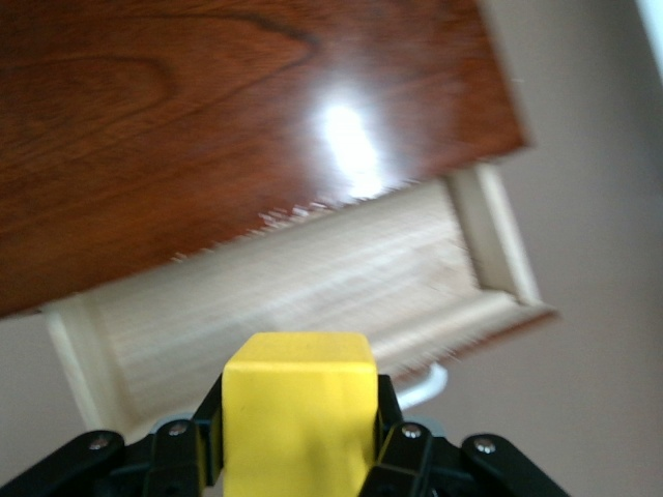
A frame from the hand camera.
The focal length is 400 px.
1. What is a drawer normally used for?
Storing small items
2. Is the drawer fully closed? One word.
No
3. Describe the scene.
A gripper with black fingers holds a yellow block near an open, empty drawer with a pale wooden interior. The drawer is under a glossy reddish-brown wooden top that reflects a bright light. The surroundings are a plain greyish-beige.
4. Need depth of the point at <154, 212> from the camera. [inches]
The camera is 9.1 in from the point at <154, 212>.
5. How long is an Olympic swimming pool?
An Olympic swimming pool is 50 metres long.
6. Going by depth from the camera, is the block @ <301, 415> the nearer one relative to the open tray @ <312, 300>? (yes/no)
yes
7. What is the distance between the camera and the point at <95, 344>? [inches]
Roughly 11.3 in.
